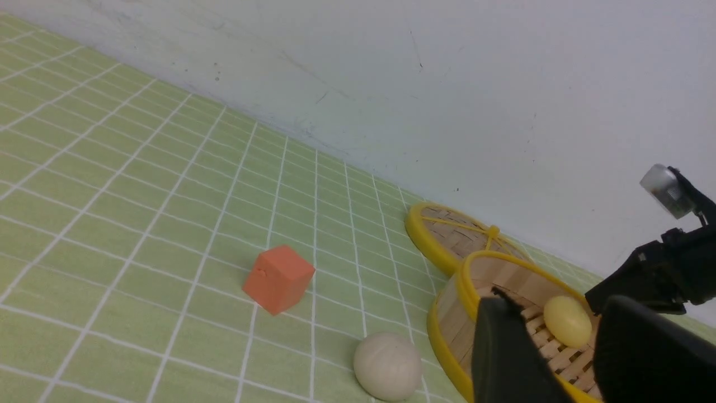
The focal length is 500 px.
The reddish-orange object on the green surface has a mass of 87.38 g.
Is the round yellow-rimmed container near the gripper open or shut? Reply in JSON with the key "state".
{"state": "open"}
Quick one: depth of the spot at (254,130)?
~73.9 centimetres.
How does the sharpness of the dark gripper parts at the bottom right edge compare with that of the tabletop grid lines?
The dark gripper parts at the bottom right look blurrier than the grid lines.
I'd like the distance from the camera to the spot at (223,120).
~71.1 centimetres.
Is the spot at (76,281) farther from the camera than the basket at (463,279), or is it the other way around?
The basket at (463,279).
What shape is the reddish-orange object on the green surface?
Roughly a cube
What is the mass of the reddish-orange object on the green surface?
The reddish-orange object has a mass of 87.38 g.
